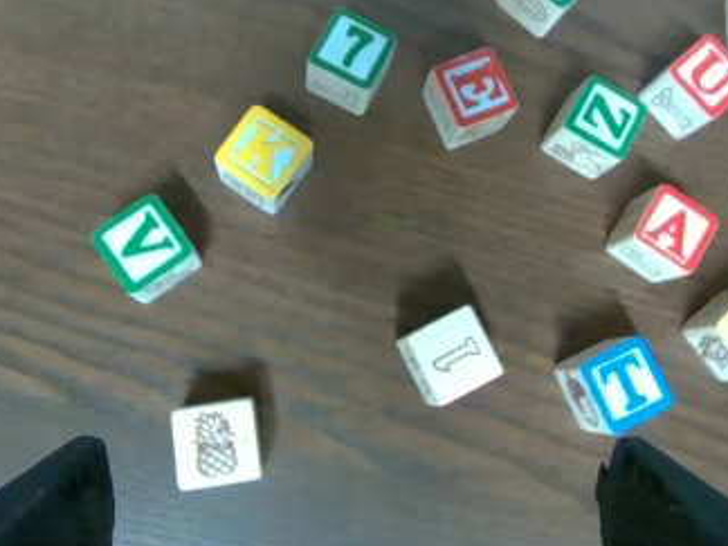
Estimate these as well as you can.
Is the yellow-topped cube near (264, 156) left or right of the robot hand?
Answer: left
Determine if the end effector, advanced 90 millimetres along its pointing direction, would still be short of the plain-topped cube near (448, 353). Write 1 for yes and 0 for no.
Answer: 1
would 100 millimetres of forward travel leave the gripper short of the yellow-topped cube near (264, 156)
Write 1 for yes and 0 for no.
Answer: 1
